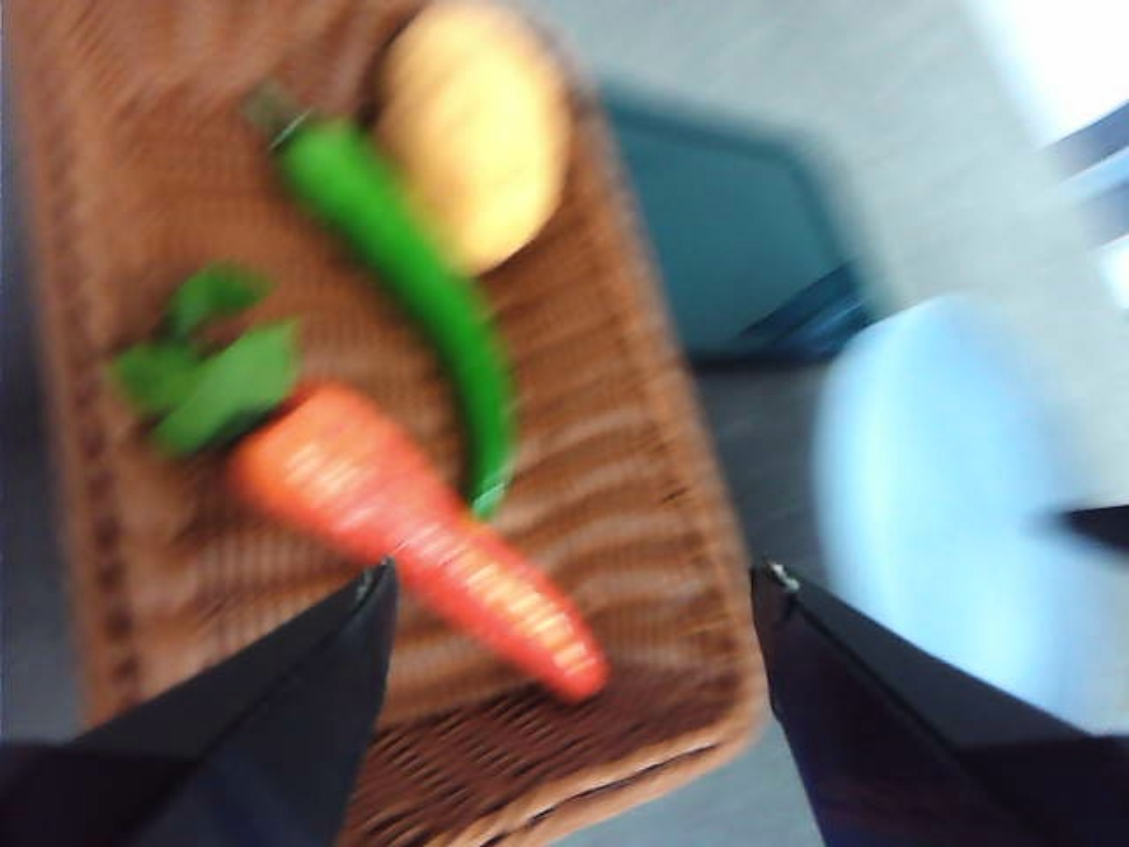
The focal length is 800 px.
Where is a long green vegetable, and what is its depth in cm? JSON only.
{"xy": [415, 284], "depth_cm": 27.8}
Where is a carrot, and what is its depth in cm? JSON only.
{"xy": [415, 539], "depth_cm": 24.9}
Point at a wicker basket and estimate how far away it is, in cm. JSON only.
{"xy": [635, 532], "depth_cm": 29.6}
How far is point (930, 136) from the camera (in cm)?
68.1
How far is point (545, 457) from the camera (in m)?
0.316
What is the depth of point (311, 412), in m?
0.227
